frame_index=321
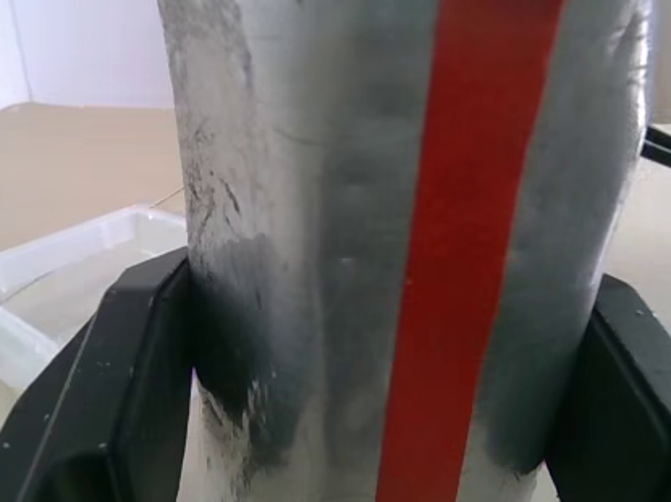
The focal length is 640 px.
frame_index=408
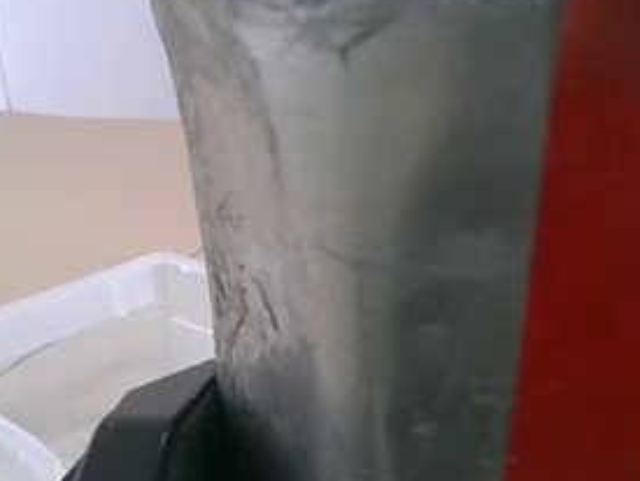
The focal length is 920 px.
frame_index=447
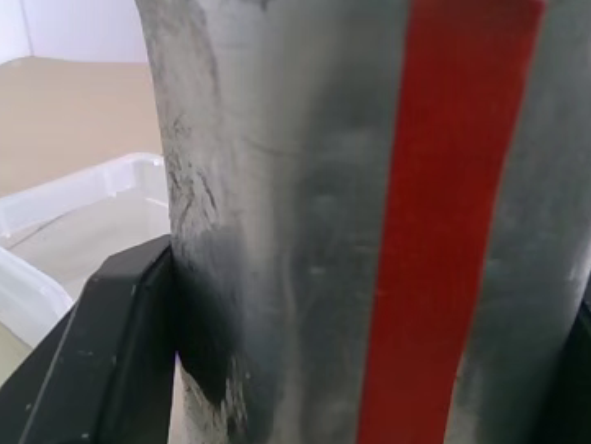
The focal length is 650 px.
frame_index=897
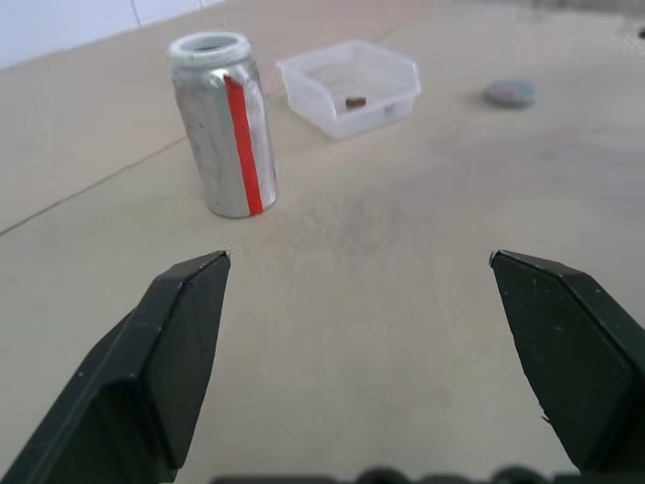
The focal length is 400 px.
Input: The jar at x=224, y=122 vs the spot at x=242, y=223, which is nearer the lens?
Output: the jar at x=224, y=122
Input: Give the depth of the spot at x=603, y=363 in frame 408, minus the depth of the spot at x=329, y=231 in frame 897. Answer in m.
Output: -0.241 meters
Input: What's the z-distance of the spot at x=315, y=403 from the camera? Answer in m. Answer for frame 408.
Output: 0.064 meters
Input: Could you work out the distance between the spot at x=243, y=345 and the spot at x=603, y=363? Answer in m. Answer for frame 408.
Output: 0.028 meters
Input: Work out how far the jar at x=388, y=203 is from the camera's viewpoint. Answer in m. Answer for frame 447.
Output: 0.057 meters
